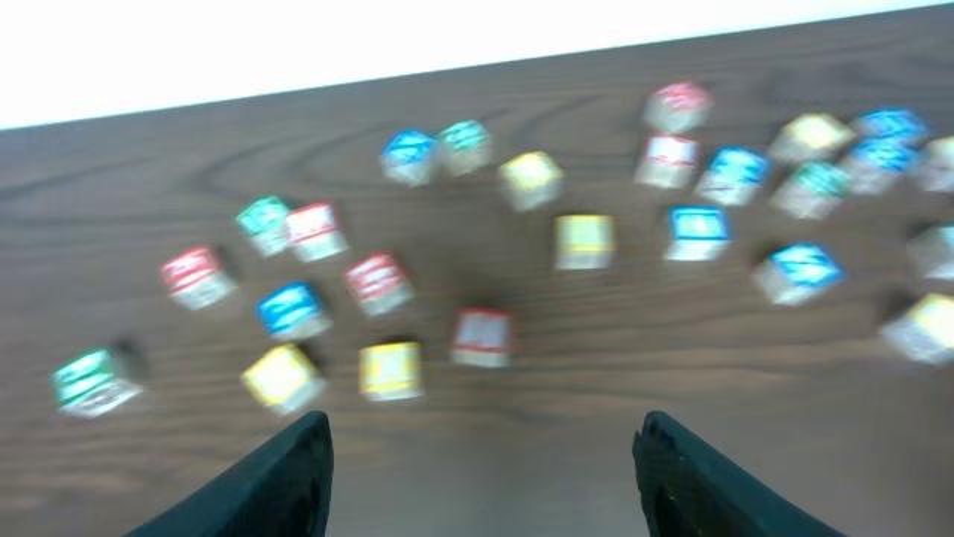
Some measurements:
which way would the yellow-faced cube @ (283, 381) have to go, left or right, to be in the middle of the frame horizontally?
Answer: Right.
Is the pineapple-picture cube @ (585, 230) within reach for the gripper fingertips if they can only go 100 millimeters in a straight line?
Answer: No.
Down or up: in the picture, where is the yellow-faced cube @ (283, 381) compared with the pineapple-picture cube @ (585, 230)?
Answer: Down.
